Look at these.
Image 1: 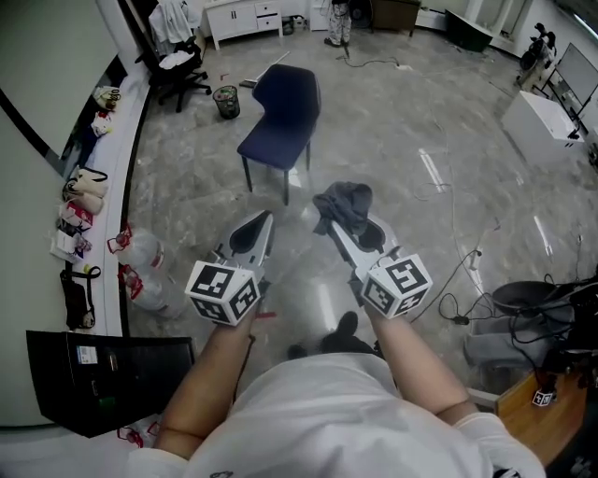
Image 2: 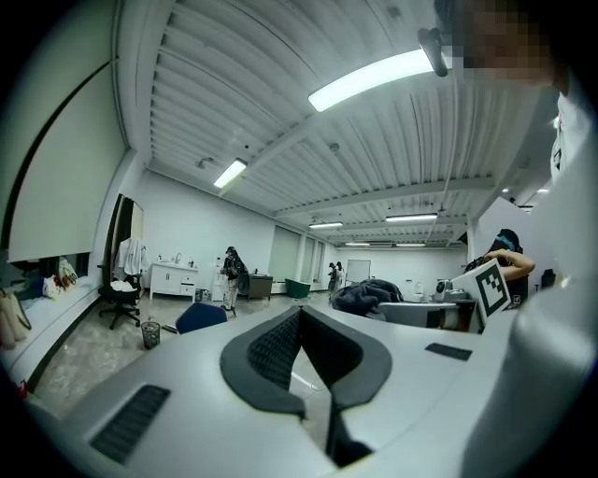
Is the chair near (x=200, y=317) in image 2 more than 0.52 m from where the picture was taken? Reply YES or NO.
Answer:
YES
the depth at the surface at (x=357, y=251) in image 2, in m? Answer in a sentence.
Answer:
The surface at (x=357, y=251) in image 2 appears at a camera distance of 6.69 m.
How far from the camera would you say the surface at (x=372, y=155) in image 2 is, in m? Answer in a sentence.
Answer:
The scene depth at the surface at (x=372, y=155) in image 2 is 1.77 m.
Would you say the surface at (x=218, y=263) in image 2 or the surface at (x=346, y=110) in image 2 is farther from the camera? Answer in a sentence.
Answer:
Checking the surface at (x=218, y=263) in image 2 against the surface at (x=346, y=110) in image 2, the farther from the camera turns out to be the surface at (x=218, y=263) in image 2.
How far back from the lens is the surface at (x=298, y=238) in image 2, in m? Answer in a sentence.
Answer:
The z-distance from the camera to the surface at (x=298, y=238) in image 2 is 6.03 m.
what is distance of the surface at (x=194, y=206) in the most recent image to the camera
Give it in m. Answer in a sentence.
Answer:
The estimated depth of the surface at (x=194, y=206) in the most recent image from the camera is 3.12 m.
